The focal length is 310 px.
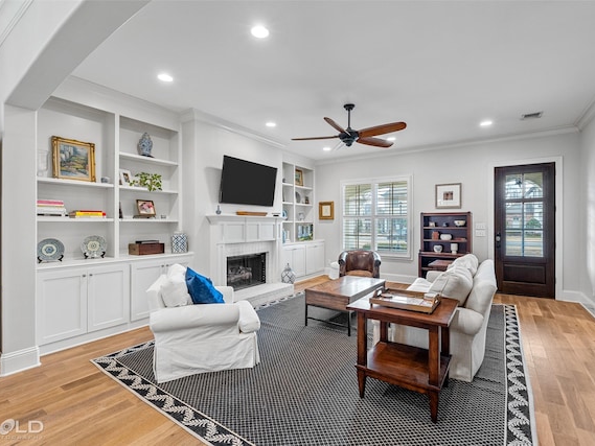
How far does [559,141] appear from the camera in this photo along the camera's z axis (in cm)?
498

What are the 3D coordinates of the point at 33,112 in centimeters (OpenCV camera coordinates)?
(-235, -99, 285)

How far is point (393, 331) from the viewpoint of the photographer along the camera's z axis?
2784mm

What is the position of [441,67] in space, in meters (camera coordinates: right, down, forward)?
(1.43, -1.54, 3.03)

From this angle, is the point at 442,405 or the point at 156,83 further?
the point at 156,83

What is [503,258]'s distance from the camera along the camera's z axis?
543 cm

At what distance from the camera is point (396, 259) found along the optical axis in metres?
6.54

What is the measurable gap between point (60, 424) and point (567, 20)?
4543 mm

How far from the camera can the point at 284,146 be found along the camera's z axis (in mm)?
6197

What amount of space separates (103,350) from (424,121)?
5.01 meters

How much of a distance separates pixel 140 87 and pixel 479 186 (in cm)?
562

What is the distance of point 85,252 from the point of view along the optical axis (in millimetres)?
3645

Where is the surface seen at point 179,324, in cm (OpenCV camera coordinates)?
(-94, 81, 253)

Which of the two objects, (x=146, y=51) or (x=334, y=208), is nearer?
(x=146, y=51)

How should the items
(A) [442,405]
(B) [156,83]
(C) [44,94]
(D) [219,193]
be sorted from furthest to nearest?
(D) [219,193], (B) [156,83], (C) [44,94], (A) [442,405]

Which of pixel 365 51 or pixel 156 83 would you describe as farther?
pixel 156 83

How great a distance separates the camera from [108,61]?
3.02m

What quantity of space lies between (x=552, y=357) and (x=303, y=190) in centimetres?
569

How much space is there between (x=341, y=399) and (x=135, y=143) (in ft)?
13.1

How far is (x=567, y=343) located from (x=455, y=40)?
10.7ft

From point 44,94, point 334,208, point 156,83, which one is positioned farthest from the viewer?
point 334,208

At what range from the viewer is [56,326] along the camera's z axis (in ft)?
10.4

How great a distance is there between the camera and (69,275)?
3241mm
